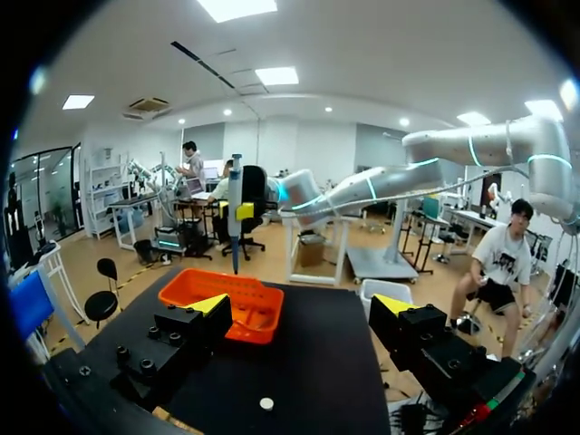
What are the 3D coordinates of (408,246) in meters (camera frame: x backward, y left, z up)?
(-2.932, -1.883, -0.356)

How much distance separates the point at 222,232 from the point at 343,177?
3659 millimetres

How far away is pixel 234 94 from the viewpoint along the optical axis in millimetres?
2966

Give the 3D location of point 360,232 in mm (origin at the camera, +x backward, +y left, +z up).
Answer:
(-3646, -1200, -121)

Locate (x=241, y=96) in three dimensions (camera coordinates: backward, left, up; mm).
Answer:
(-3027, 1126, 2547)

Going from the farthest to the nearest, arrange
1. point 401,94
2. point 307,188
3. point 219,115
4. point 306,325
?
point 219,115
point 401,94
point 307,188
point 306,325

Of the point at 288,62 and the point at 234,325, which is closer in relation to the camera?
the point at 234,325

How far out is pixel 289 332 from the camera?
41.0cm

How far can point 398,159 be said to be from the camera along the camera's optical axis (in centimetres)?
471.7

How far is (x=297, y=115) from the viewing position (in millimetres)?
4350

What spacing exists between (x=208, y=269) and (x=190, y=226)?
2.511 feet

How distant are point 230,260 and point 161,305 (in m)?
1.934

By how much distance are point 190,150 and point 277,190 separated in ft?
8.505

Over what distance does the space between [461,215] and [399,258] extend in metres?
1.373

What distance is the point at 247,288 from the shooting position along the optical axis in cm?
47.4

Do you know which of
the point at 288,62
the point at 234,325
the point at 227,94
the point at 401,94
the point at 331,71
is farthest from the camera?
the point at 227,94

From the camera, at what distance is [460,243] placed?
120.97 inches

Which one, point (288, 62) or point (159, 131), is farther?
point (159, 131)

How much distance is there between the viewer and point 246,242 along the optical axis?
8.413 feet

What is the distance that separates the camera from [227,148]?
498.2 cm

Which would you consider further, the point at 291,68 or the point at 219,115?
the point at 219,115

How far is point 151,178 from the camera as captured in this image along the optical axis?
78.54 inches

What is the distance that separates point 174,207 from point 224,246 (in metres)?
1.042
